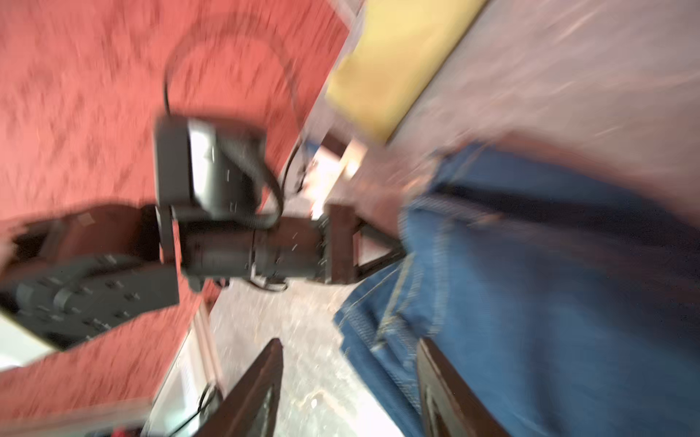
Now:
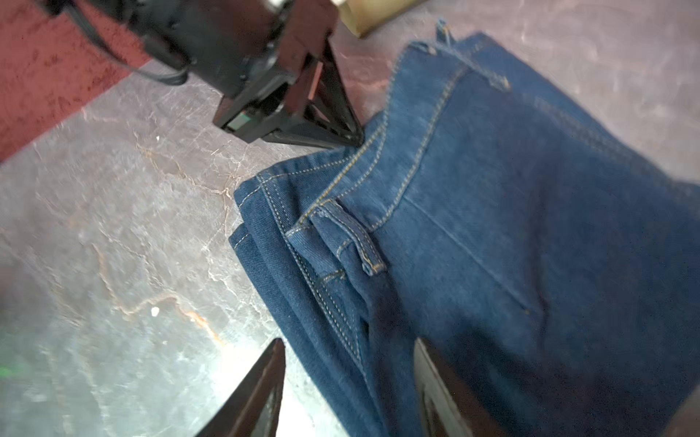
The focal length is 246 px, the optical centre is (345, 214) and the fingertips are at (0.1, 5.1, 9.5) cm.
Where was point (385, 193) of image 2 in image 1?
[428, 307]
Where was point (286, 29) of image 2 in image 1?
[327, 239]
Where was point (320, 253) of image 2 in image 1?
[396, 365]
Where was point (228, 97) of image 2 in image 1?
[311, 280]
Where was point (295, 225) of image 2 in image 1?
[376, 340]
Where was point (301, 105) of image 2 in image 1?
[352, 272]
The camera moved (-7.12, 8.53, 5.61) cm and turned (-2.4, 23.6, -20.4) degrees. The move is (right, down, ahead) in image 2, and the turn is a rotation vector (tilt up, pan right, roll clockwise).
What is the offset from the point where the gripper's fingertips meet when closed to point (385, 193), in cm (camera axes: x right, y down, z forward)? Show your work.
Same point in image 1: (428, 307)
Lens distortion: small
Without the rotation = (428, 307) rotated by (2.4, -23.6, 20.4) degrees = (291, 298)
Parallax in y = 298 - 193 = 105 px
Pixels from centre = 298 - 214 = 84 px
Depth = (focal length · move down - pixels from centre · move ahead) / parallax = (246 · 8.53 - 84 · 5.61) / 105 = (2098.38 - 471.24) / 105 = 1627.14 / 105 = 15.5 cm
Right of the camera = (x - centre x) · depth / focal length = (385 - 345) · 15.5 / 246 = 2.5 cm
Down from the camera = (y - centre y) · depth / focal length = (193 - 214) · 15.5 / 246 = -1.3 cm
From the fingertips = (right, down, depth) - fingertips = (2.5, -1.3, 15.5) - (0.1, 5.1, 9.5) = (2.4, -6.4, 6.0) cm
If I closed now, would that point be between the fingertips? no
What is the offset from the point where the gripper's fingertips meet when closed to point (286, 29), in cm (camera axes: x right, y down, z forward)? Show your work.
Same point in image 1: (327, 239)
Lens distortion: small, but non-square pixels can throw off triangulation
Depth ≈ 11.8 cm
Right of the camera ≈ -2.9 cm
Down from the camera ≈ -8.3 cm
From the fingertips = (right, down, depth) - fingertips = (-2.9, -8.3, 11.8) - (0.1, 5.1, 9.5) = (-3.0, -13.4, 2.3) cm
If I closed now, would that point be between the fingertips? no
